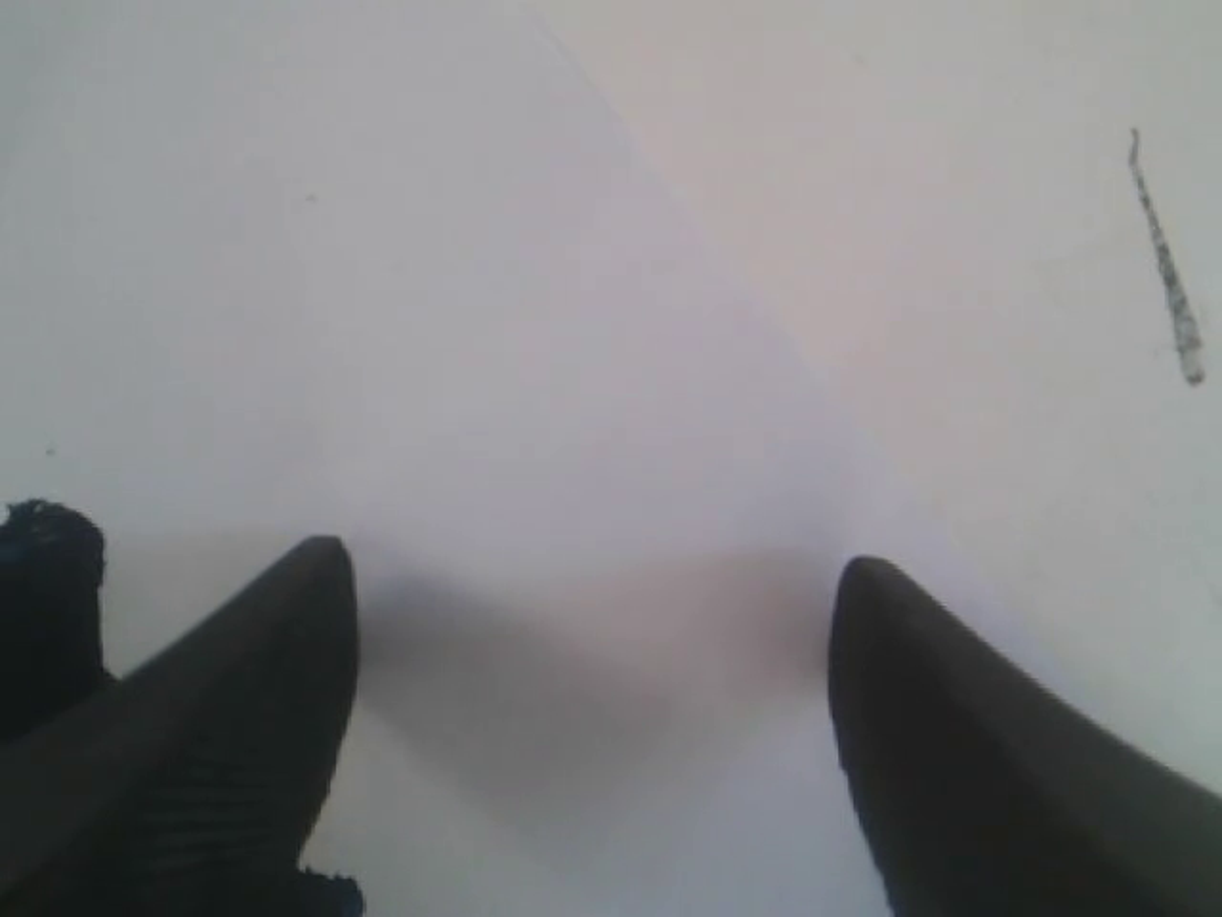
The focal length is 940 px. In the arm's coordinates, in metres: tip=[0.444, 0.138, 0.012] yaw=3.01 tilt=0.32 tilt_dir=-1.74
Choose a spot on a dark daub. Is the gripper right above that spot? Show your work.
Dark daub: at (48, 574)
Where the gripper would land: (602, 652)
Error right in the image ≈ -0.073 m
Error up in the image ≈ 0.011 m
Image right, in the arm's axes = (cos(yaw), sin(yaw)) = (cos(3.01), sin(3.01)) = (-0.991, 0.131)
Image up, in the arm's axes = (-sin(yaw), cos(yaw)) = (-0.131, -0.991)
Move = error right × image right + error up × image up = -0.073 × (-0.991, 0.131) + 0.011 × (-0.131, -0.991) = (0.071, -0.020) m
Goal = tip + move = (0.444, 0.138) + (0.071, -0.020) = (0.515, 0.118) m
Distance to move = √(0.071² + (-0.020)²) = 0.074 m
Lined up (within 0.02 m)? 0.074 ≥ 0.02, so no
